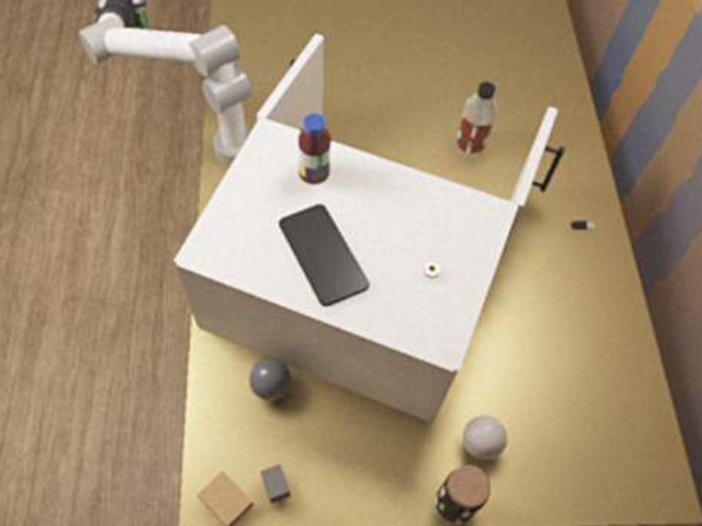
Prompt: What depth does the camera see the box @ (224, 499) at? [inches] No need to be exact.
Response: 41

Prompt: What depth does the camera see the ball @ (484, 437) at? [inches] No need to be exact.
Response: 42

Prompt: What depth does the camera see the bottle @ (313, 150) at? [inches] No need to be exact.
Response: 40

